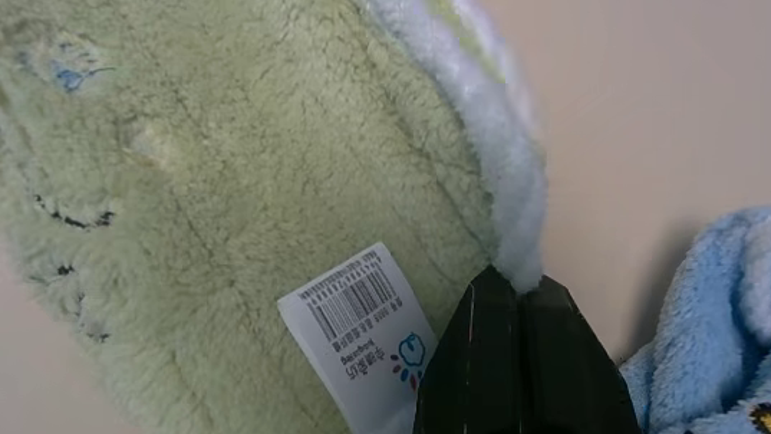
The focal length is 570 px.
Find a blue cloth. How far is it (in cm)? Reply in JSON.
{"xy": [761, 388], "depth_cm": 12.2}
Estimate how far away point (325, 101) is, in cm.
13.2
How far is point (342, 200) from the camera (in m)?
0.129
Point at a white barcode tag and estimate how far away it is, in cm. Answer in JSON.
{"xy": [358, 328], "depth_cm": 12.5}
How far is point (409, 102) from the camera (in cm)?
13.4
